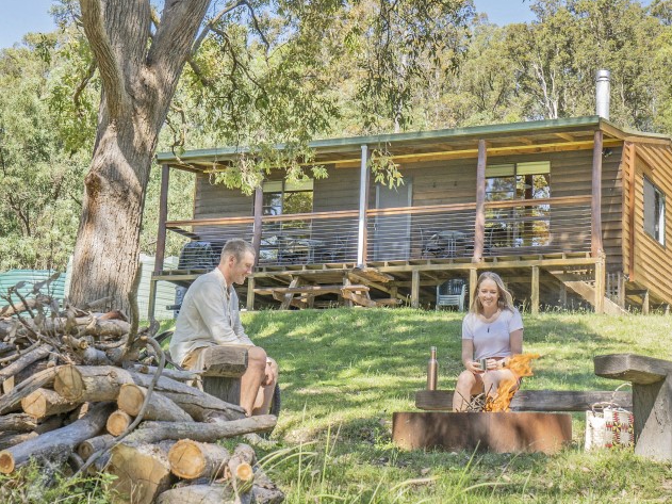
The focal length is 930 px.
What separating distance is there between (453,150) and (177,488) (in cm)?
1661

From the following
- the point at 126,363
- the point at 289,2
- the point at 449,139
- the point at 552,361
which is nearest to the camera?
the point at 126,363

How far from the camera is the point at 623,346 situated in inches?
445

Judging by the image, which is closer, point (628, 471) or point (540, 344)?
point (628, 471)

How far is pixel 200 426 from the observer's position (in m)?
3.85

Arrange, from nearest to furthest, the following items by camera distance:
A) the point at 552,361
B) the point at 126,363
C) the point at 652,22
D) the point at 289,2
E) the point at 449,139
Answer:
the point at 126,363 → the point at 552,361 → the point at 289,2 → the point at 449,139 → the point at 652,22

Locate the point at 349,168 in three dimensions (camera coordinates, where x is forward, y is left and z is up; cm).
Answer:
(2157, -33, 193)

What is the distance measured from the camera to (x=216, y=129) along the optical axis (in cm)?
1318

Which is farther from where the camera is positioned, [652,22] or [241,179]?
[652,22]

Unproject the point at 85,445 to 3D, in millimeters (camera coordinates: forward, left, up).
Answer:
(3845, 1005, -781)

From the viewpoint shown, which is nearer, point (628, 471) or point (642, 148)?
point (628, 471)

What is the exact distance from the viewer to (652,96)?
4441 centimetres

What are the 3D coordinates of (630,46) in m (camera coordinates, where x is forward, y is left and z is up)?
(43.34, -14.05, 9.81)

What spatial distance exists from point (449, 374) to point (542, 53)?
36172mm

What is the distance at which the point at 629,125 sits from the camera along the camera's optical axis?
4512 cm

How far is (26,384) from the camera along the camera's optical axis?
4065 millimetres

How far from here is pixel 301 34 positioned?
488 inches

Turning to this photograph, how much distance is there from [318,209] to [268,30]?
25.9 ft

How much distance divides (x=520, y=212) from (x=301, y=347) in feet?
29.9

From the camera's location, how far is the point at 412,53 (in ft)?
39.5

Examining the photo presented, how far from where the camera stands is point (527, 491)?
14.0 feet

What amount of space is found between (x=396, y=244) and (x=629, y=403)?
14948mm

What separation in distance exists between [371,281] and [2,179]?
1540cm
